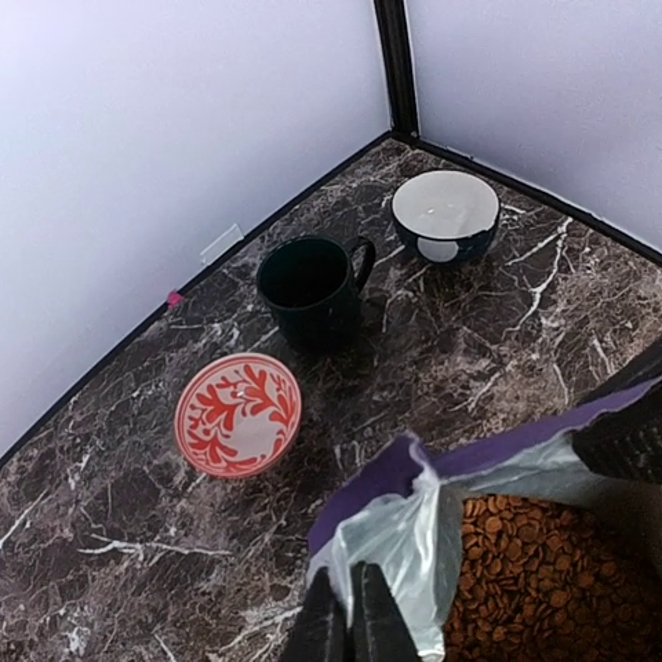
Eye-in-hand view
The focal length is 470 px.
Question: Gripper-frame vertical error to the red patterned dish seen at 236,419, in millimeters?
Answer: It's 157 mm down in the gripper's frame.

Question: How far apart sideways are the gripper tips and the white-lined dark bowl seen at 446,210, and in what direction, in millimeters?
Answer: Estimate: 108 mm to the right.

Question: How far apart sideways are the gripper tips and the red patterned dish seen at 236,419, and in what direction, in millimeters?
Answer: Estimate: 96 mm to the left.

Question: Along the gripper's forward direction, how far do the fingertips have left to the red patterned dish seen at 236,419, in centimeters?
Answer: 29.0 cm forward.

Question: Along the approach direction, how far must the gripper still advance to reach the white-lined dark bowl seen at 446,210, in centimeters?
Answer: Still 42.0 cm.

